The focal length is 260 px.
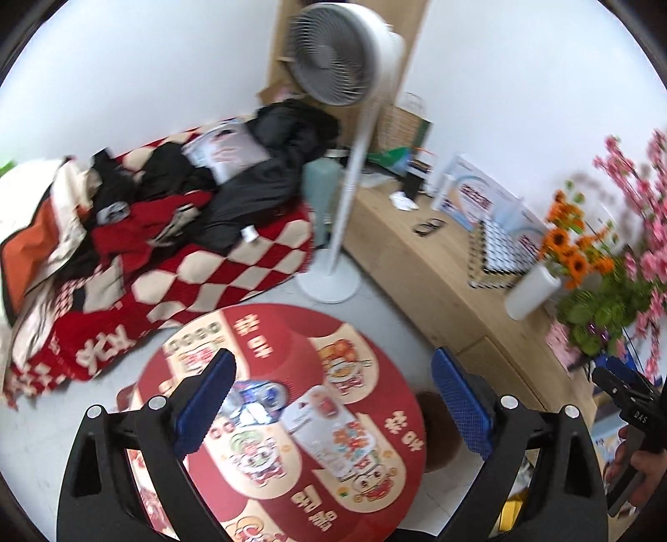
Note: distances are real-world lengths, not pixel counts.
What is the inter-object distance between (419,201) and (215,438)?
964 millimetres

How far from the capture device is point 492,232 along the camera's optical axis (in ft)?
2.351

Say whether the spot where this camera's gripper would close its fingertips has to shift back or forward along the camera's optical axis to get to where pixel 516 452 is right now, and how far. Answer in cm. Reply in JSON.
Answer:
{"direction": "back", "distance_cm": 8.6}

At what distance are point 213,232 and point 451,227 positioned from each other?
2.658ft

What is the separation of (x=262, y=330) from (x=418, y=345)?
0.779m

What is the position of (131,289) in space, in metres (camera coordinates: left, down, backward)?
(0.602, 0.039, -0.594)

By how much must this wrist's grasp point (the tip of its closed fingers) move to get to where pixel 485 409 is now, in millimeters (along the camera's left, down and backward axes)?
(-53, 11, 63)

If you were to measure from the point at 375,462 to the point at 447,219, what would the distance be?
2.717 ft

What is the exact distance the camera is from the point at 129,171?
29.35 inches

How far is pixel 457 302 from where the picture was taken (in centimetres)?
67.5

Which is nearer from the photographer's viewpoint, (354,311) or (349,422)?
(349,422)

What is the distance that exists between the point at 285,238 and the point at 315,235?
171 millimetres

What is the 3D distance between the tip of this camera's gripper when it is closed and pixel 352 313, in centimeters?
97.5

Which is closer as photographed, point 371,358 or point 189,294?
point 371,358

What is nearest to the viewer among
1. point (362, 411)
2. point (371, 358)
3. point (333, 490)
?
point (333, 490)

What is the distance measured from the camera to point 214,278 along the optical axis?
2.581ft

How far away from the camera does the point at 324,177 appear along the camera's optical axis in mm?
821

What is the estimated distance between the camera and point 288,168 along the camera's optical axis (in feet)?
2.324

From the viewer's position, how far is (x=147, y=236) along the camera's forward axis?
614 millimetres

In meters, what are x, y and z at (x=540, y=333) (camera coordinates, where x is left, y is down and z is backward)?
(-0.698, 0.190, -0.634)

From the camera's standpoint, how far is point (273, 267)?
0.962m

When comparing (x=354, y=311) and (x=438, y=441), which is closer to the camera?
(x=438, y=441)

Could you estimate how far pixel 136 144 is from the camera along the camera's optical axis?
2.465 feet

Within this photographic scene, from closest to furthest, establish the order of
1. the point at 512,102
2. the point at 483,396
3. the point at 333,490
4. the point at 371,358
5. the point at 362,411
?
the point at 483,396, the point at 333,490, the point at 362,411, the point at 371,358, the point at 512,102

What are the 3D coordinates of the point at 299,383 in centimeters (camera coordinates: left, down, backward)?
(6.2, 20.1, -45.4)

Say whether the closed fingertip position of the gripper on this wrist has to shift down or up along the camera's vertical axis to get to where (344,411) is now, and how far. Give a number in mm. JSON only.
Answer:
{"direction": "down", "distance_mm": 214}

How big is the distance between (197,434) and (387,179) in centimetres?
102.0
